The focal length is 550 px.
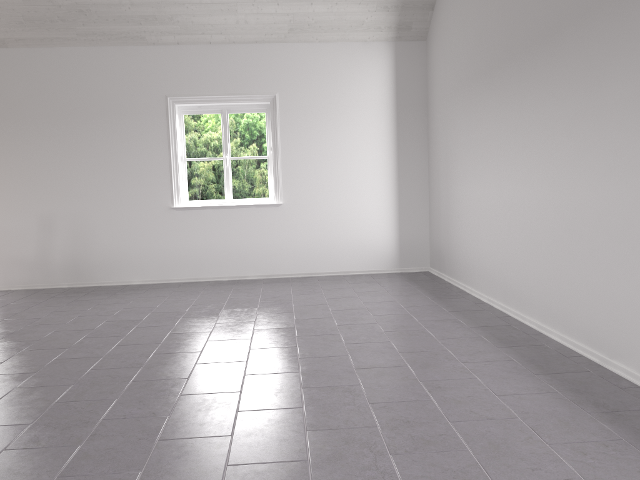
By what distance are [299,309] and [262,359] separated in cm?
140

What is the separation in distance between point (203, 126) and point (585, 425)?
17.2 ft

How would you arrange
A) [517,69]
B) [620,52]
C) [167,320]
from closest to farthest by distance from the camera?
[620,52] < [517,69] < [167,320]

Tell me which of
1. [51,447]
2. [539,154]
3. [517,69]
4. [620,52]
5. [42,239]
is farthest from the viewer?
[42,239]

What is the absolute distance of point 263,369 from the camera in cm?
313

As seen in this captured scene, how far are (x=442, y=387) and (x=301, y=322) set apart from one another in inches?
64.8

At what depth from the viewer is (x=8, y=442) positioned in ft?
7.51

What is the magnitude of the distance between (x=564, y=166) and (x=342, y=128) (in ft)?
10.9

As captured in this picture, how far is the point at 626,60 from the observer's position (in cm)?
270

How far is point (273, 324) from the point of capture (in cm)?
416

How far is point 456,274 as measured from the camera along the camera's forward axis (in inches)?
217

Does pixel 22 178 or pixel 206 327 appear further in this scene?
pixel 22 178

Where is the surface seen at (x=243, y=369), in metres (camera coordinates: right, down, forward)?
(-0.43, 0.73, 3.14)

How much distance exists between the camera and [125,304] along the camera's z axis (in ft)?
16.8

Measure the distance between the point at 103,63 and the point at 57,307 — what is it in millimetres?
2724

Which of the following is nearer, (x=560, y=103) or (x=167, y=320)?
(x=560, y=103)

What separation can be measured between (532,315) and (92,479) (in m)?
2.98

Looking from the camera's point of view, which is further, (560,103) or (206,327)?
(206,327)

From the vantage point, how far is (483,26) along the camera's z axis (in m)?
4.54

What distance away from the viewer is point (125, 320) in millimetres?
4460

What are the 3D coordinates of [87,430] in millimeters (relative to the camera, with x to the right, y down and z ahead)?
(-1002, 819, 2386)

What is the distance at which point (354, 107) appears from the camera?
630cm

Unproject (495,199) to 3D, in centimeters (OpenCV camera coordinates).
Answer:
(141, -33, 443)
